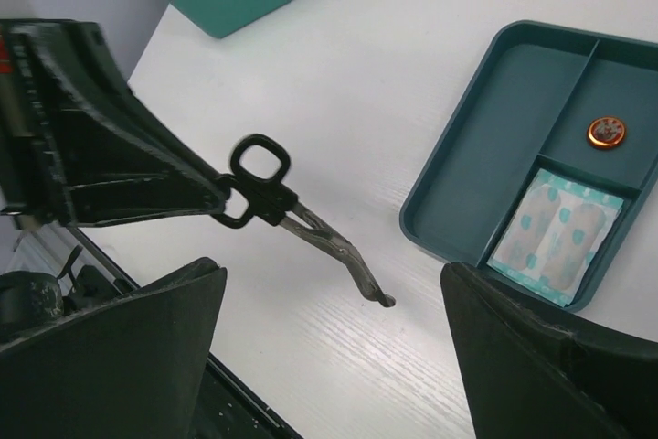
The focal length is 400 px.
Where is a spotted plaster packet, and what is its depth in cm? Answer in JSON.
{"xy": [557, 233], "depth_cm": 30.6}
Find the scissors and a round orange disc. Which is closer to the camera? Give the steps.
Scissors: at (274, 197), depth ≈ 23.2 cm
Round orange disc: at (607, 131), depth ≈ 30.6 cm
Comparison: 23.2 < 30.6
Closer to the camera: scissors
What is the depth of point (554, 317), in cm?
8.8
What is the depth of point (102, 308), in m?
0.09
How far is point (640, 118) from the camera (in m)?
0.30
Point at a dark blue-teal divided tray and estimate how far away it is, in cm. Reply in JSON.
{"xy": [484, 155], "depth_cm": 35.2}
